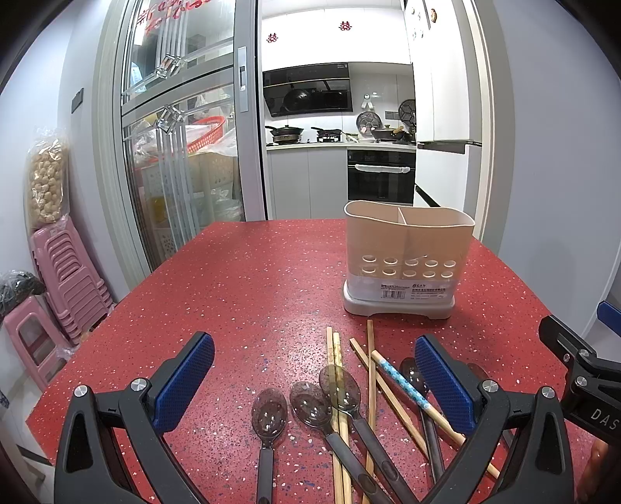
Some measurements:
Tell me by how much the surface at (373, 182) is farther from the camera than the surface at (182, 81). about 140 cm
the surface at (321, 327) vs the surface at (212, 383), which is further away the surface at (321, 327)
The surface at (130, 264) or the surface at (304, 130): which one is farther away from the camera? the surface at (304, 130)
Camera-to-surface at (363, 380) range? about 22 cm
Estimate the true distance between the surface at (182, 81) and the surface at (373, 182). about 170 cm
